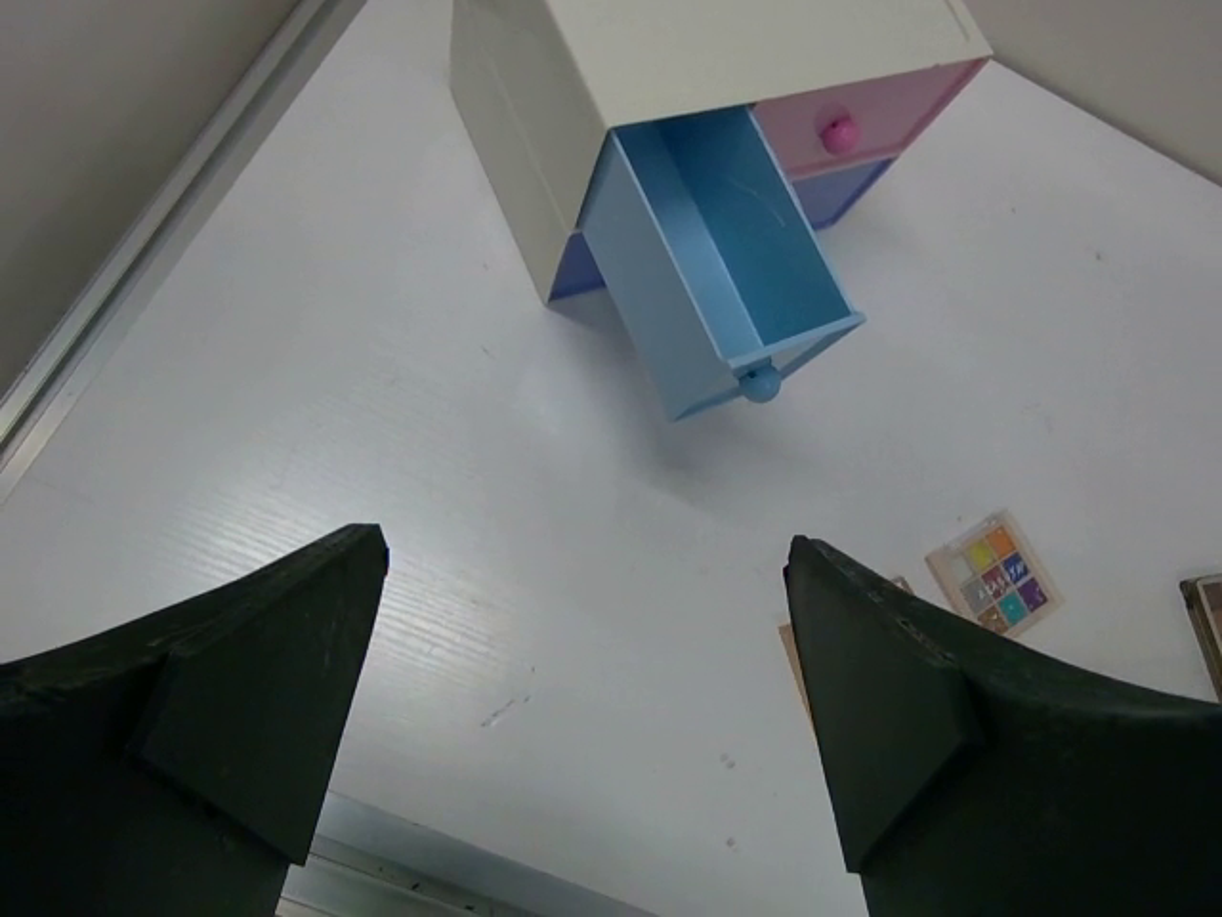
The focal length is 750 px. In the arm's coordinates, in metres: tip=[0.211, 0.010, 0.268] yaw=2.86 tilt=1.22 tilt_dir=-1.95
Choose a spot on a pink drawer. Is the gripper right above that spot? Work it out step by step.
Pink drawer: pixel (833, 128)
Spot straight below the gripper: (470, 651)
Gap right in the picture: about 0.158 m
Gap up in the picture: about 0.256 m
Picture right, in the arm's axes = (cos(yaw), sin(yaw)) = (cos(2.86), sin(2.86)) = (-0.961, 0.278)
Picture up, in the arm's axes = (-sin(yaw), cos(yaw)) = (-0.278, -0.961)
Move = gap right * picture right + gap up * picture up = 0.158 * (-0.961, 0.278) + 0.256 * (-0.278, -0.961) = (-0.223, -0.202) m
Goal = tip + move = (0.211, 0.010) + (-0.223, -0.202) = (-0.012, -0.192) m
Length of the move = sqrt((-0.223)^2 + (-0.202)^2) = 0.301 m
Lined up (within 0.02 m)? 0.301 >= 0.02, so no
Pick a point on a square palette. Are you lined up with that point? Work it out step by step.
Square palette: pixel (990, 574)
Spot straight below the gripper: (470, 651)
Gap right in the picture: about 0.325 m
Gap up in the picture: about 0.056 m
Picture right, in the arm's axes = (cos(yaw), sin(yaw)) = (cos(2.86), sin(2.86)) = (-0.961, 0.278)
Picture up, in the arm's axes = (-sin(yaw), cos(yaw)) = (-0.278, -0.961)
Move = gap right * picture right + gap up * picture up = 0.325 * (-0.961, 0.278) + 0.056 * (-0.278, -0.961) = (-0.328, 0.037) m
Goal = tip + move = (0.211, 0.010) + (-0.328, 0.037) = (-0.117, 0.047) m
Length of the move = sqrt((-0.328)^2 + 0.037^2) = 0.330 m
Lined up (within 0.02 m)? 0.330 >= 0.02, so no
